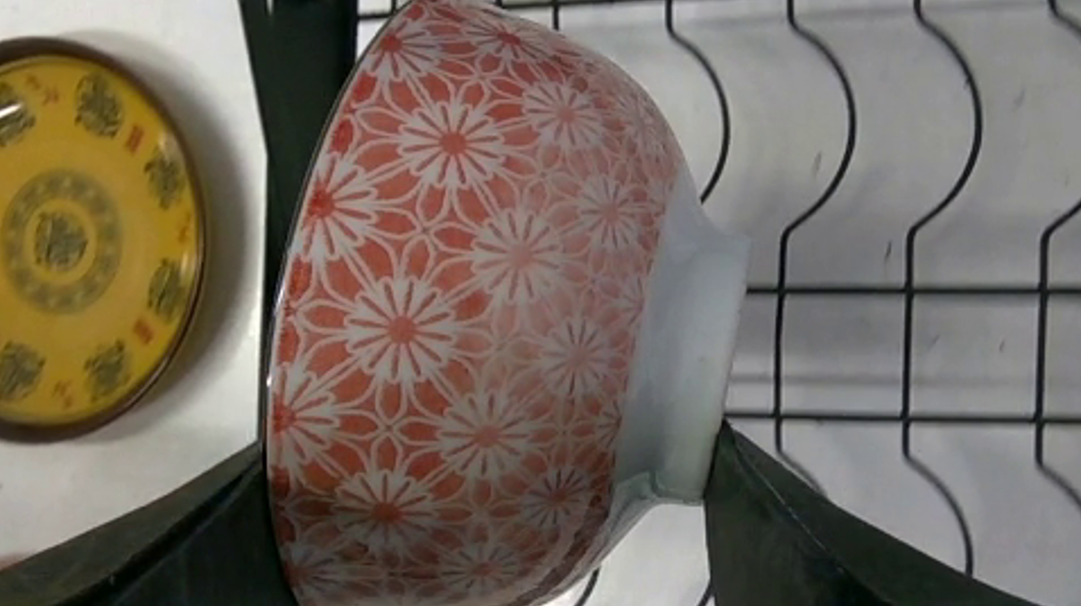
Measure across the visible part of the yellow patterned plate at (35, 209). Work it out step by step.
True size ≈ 15.1 cm
Opposite edges: (35, 39), (35, 439)
Size in pixels = 439 − 39 = 400 px
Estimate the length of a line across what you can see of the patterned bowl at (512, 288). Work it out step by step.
True size ≈ 6.4 cm
Opposite edges: (278, 288), (726, 368)
Size in pixels = √((726 − 278)² + (368 − 288)²) = 455 px
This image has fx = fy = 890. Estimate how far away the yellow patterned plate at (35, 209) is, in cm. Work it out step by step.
Depth = focal length × true size / size in pixels = 890 × 15.1 / 400 = 33.6 cm
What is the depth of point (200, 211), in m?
0.319
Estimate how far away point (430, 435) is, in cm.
11.2
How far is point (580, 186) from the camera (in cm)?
11.7
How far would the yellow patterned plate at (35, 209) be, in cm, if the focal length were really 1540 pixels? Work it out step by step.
Depth = focal length × true size / size in pixels = 1540 × 15.1 / 400 = 58.1 cm
